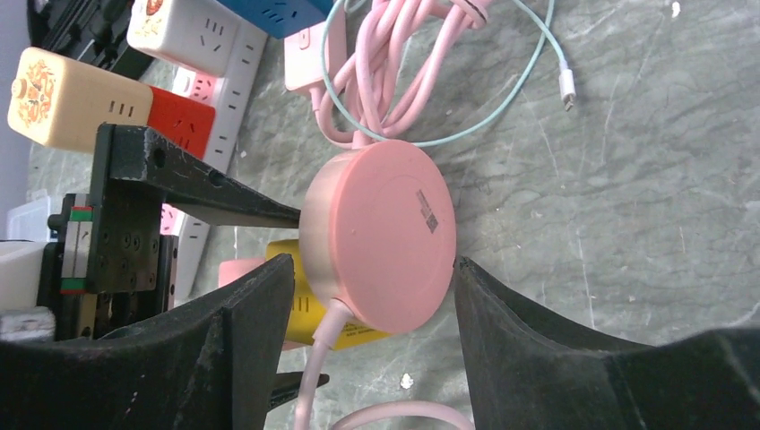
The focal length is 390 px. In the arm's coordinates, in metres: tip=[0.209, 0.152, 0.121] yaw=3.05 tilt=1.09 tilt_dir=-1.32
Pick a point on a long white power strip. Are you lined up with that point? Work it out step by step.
Long white power strip: pixel (222, 91)
Where the gripper would land if lowered vertically: (474, 261)
Error right in the picture ≈ -0.210 m
Error up in the picture ≈ 0.145 m
Picture right, in the arm's axes = (cos(yaw), sin(yaw)) = (cos(3.05), sin(3.05)) = (-0.996, 0.091)
Picture up, in the arm's axes = (-sin(yaw), cos(yaw)) = (-0.091, -0.996)
Move = error right × picture right + error up × picture up = -0.210 × (-0.996, 0.091) + 0.145 × (-0.091, -0.996) = (0.196, -0.164) m
Target = tip + move = (0.209, 0.152) + (0.196, -0.164) = (0.405, -0.012) m
Length of the move = √(0.196² + (-0.164)²) = 0.256 m
Lined up (within 0.02 m)? 0.256 ≥ 0.02, so no
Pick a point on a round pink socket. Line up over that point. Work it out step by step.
Round pink socket: pixel (378, 224)
Where the gripper would land if lowered vertically: (474, 261)
Error right in the picture ≈ -0.019 m
Error up in the picture ≈ 0.017 m
Picture right, in the arm's axes = (cos(yaw), sin(yaw)) = (cos(3.05), sin(3.05)) = (-0.996, 0.091)
Picture up, in the arm's axes = (-sin(yaw), cos(yaw)) = (-0.091, -0.996)
Move = error right × picture right + error up × picture up = -0.019 × (-0.996, 0.091) + 0.017 × (-0.091, -0.996) = (0.017, -0.019) m
Target = tip + move = (0.209, 0.152) + (0.017, -0.019) = (0.226, 0.133) m
Length of the move = √(0.017² + (-0.019)²) = 0.025 m
Lined up before moving (within 0.02 m)? 0.025 ≥ 0.02, so no
